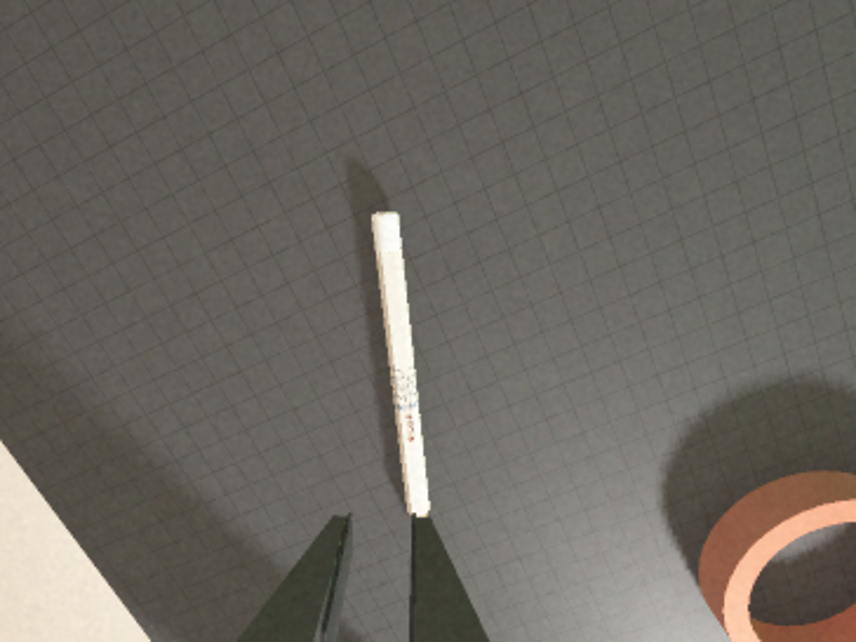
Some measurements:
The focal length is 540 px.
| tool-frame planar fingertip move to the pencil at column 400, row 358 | Right by 0.2 cm, up by 2.0 cm. |
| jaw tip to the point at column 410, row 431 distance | 9.1 cm. |
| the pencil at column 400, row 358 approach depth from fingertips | 9.0 cm. |
